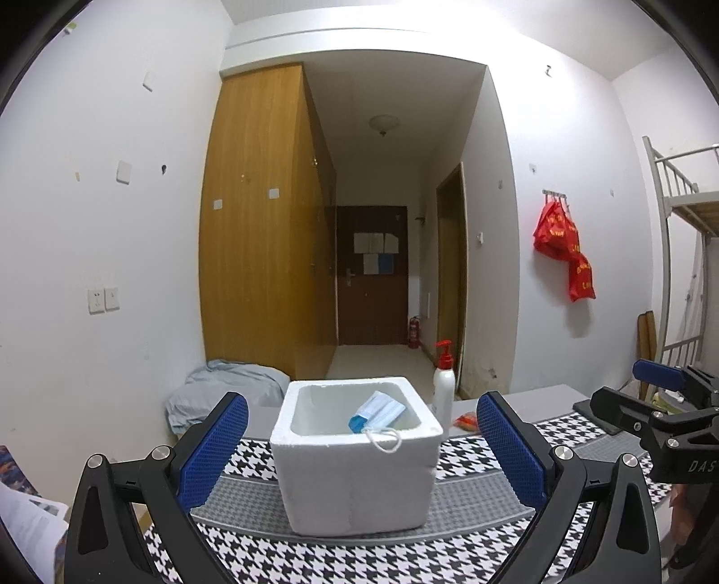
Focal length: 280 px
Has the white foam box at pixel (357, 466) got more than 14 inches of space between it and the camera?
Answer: no
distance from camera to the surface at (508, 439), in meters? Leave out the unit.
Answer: 0.081
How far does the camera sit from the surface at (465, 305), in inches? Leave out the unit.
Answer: 87.1
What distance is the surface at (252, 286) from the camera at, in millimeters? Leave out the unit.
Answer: 1466
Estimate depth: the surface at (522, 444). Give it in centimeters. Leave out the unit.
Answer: 7.2
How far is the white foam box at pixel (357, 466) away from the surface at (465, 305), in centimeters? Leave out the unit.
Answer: 216.0
